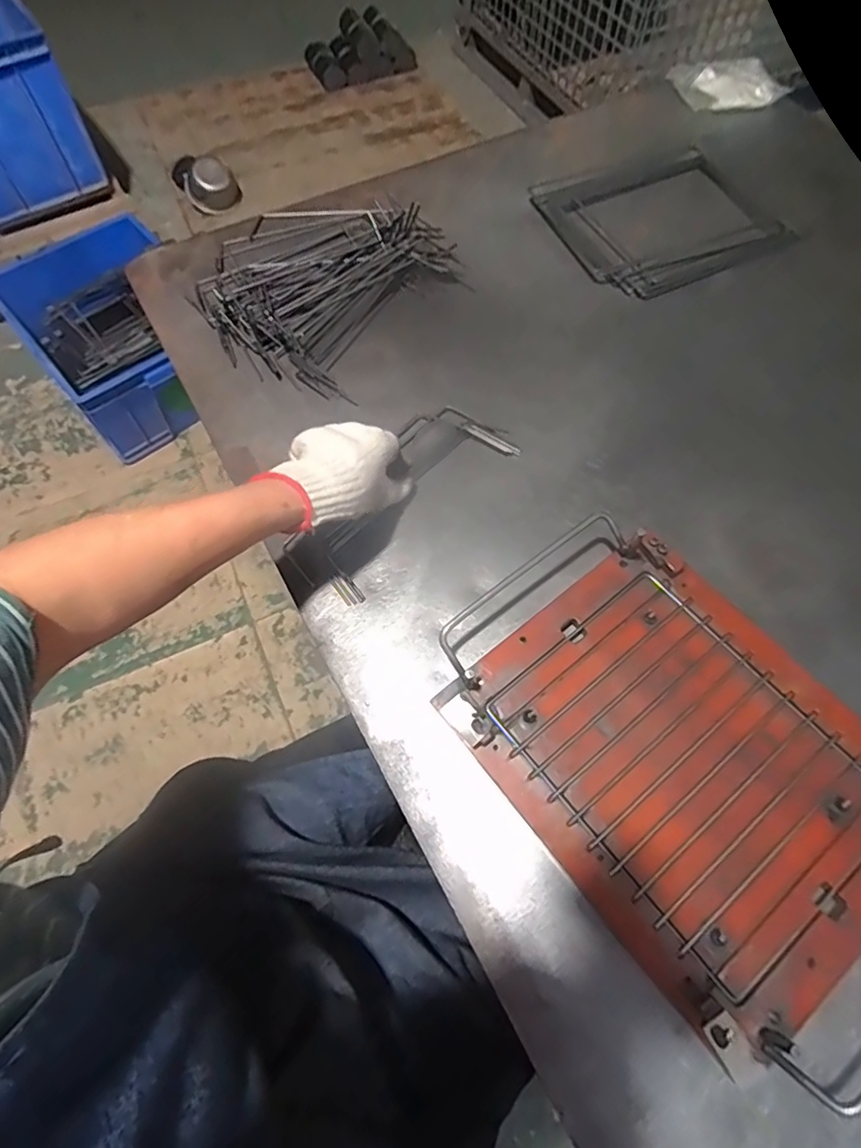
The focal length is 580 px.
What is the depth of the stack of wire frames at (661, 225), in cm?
71.5
